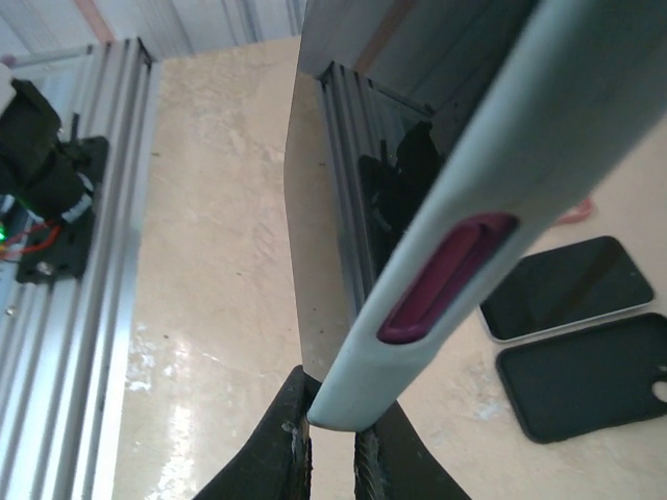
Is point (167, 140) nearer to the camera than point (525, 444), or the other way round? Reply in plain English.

It looks like point (525, 444) is nearer.

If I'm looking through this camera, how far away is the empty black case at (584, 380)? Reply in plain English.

Roughly 32.4 cm.

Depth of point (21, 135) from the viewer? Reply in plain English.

About 37.7 cm from the camera.

